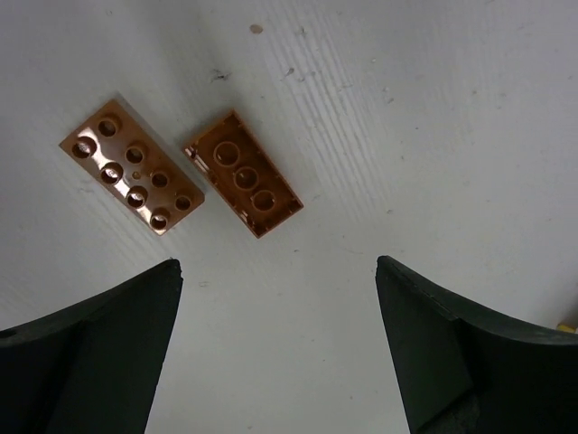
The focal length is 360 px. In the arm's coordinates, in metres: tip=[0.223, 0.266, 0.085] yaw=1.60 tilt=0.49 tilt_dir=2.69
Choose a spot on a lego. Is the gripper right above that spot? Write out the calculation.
Lego: pixel (111, 146)
Going straight down, the gripper lands at: (258, 216)
Offset right in the image ~ -0.066 m
Offset up in the image ~ 0.044 m
Image right, in the arm's axes = (cos(yaw), sin(yaw)) = (cos(1.60), sin(1.60)) = (-0.029, 1.000)
Image up, in the arm's axes = (-sin(yaw), cos(yaw)) = (-1.000, -0.029)
Move = offset right * image right + offset up * image up = -0.066 * (-0.029, 1.000) + 0.044 * (-1.000, -0.029) = (-0.042, -0.067) m
New position = tip + move = (0.223, 0.266) + (-0.042, -0.067) = (0.181, 0.199) m
Length of the move = sqrt((-0.042)**2 + (-0.067)**2) = 0.079 m
Lined up (within 0.02 m)? 0.079 >= 0.02, so no
